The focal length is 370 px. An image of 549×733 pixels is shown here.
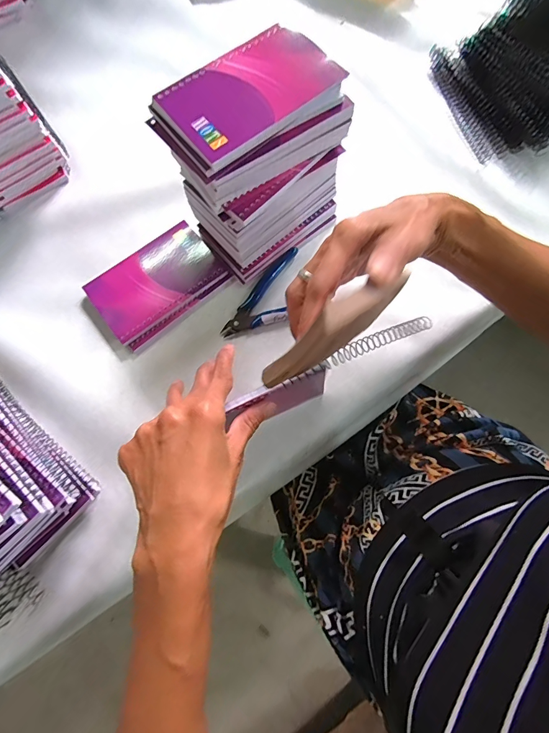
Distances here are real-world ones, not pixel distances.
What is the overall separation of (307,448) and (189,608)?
184 millimetres

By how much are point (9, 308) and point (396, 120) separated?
49.7 centimetres

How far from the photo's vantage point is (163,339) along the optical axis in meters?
0.387

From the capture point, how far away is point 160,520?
0.220 metres

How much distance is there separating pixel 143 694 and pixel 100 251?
0.395m

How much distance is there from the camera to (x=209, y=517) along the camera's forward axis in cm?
22.2

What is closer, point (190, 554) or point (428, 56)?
point (190, 554)

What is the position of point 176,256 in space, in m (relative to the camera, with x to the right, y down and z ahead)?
(-0.105, -0.118, 0.398)

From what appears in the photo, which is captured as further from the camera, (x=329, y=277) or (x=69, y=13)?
(x=69, y=13)

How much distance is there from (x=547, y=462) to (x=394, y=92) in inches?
18.59

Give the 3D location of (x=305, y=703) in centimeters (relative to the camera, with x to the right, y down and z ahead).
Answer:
(8.5, 93.0, 102.2)

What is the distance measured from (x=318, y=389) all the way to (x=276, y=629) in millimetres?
1026

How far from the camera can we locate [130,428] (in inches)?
14.02

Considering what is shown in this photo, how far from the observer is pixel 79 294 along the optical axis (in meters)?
0.403

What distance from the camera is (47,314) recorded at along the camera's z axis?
15.55 inches

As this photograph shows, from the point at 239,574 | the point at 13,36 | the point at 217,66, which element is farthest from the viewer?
the point at 239,574

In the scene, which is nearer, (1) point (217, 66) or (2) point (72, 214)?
(1) point (217, 66)

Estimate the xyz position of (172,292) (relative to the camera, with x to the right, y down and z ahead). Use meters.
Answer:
(-0.106, -0.077, 0.386)

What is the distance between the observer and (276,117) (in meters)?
0.277

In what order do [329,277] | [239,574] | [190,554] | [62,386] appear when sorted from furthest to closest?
[239,574] → [62,386] → [329,277] → [190,554]

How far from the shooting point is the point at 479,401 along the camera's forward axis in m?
1.456

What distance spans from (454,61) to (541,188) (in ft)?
0.632

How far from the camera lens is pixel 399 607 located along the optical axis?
32.9 centimetres
